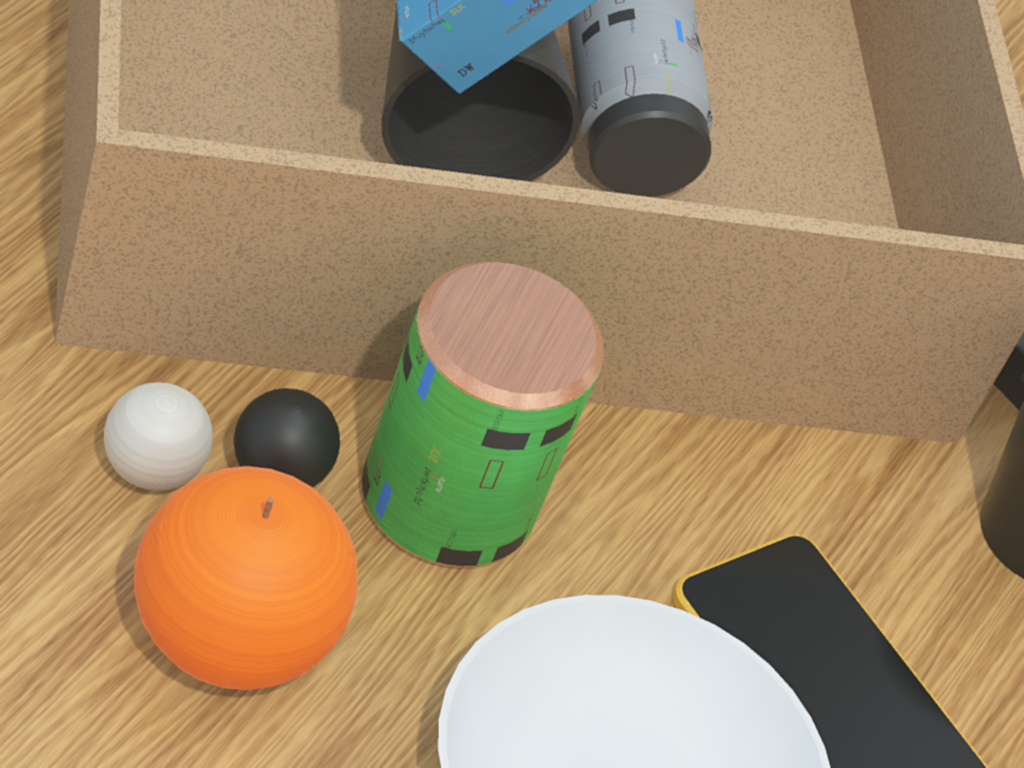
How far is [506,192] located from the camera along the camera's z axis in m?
1.132

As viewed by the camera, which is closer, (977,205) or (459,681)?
(459,681)

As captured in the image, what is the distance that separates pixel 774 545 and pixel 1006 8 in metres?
0.415

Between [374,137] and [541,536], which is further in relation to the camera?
[374,137]

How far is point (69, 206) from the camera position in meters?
1.185

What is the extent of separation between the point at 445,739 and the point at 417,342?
5.94 inches

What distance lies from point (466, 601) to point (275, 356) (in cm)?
13.6

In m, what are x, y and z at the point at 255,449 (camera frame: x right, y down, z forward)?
(-0.101, 0.026, 1.134)

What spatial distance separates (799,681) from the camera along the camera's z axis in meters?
1.156

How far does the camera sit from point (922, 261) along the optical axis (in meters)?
1.180

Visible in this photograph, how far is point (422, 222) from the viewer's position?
1141 mm

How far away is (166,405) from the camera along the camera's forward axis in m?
1.120

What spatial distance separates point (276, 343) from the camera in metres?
1.191

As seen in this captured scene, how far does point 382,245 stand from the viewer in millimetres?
1150

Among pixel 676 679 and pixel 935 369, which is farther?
pixel 935 369

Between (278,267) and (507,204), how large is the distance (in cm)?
9.7

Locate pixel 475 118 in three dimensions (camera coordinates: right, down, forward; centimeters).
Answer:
(-1.7, -12.2, 131.4)

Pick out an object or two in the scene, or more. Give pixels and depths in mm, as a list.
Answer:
- jar (642, 94): 1283 mm
- ball (288, 435): 1131 mm
